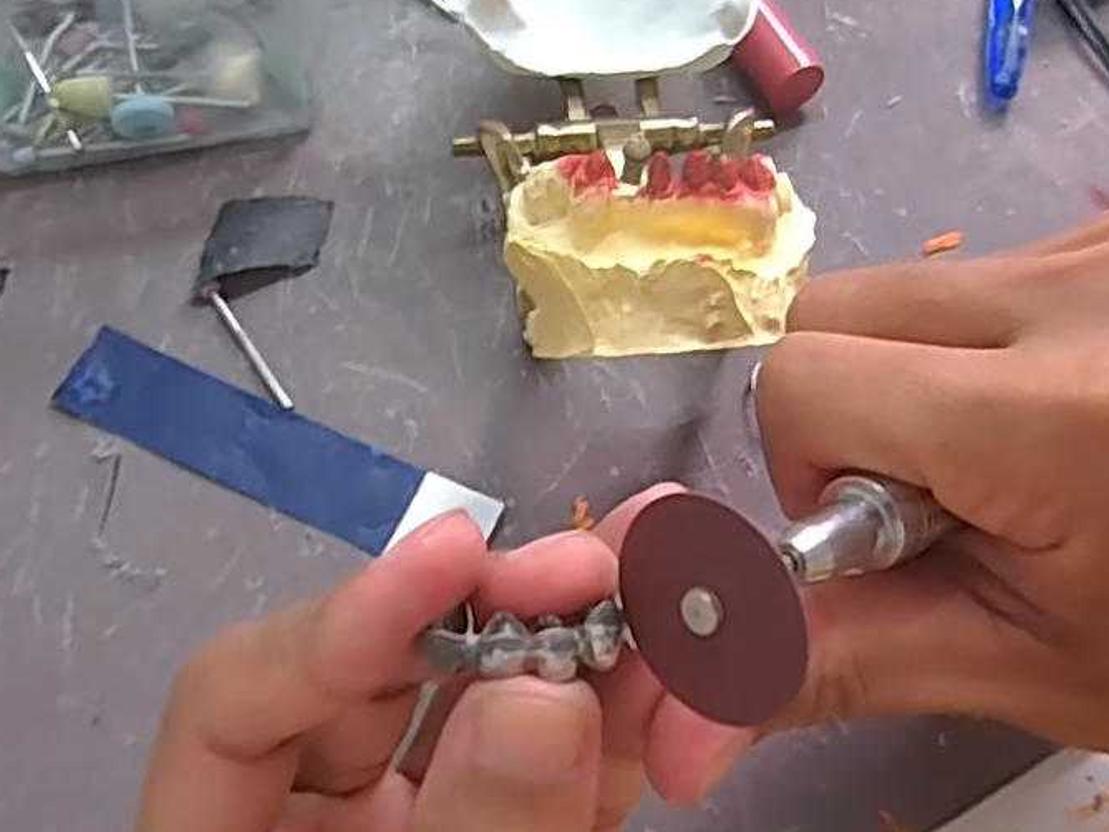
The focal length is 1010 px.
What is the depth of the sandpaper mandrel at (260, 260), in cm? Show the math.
Opposite edges: (317, 198), (276, 406)
True size ≈ 5.1 cm
Size in the image = √((317 - 276)² + (406 - 198)²) = 212 px
Distance from the camera = focal length × true size / size in the image = 1010 × 5.1 / 212 = 24.3 cm
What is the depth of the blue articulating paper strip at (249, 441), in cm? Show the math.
Opposite edges: (81, 353), (492, 535)
True size ≈ 9.9 cm
Size in the image = √((492 - 81)² + (535 - 353)²) = 449 px
Distance from the camera = focal length × true size / size in the image = 1010 × 9.9 / 449 = 22.3 cm
